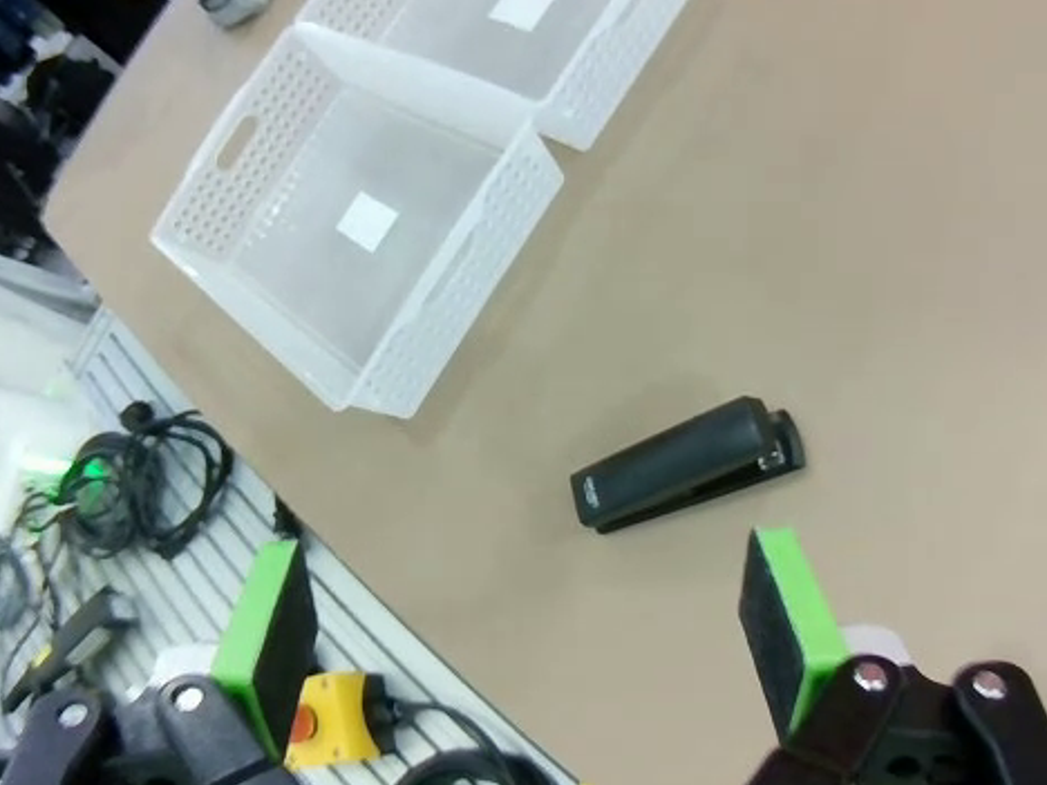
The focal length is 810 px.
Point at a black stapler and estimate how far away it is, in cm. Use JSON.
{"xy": [685, 464], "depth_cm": 38.4}
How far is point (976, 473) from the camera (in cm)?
35.7
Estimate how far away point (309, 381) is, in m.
0.48
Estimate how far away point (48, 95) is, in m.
3.03
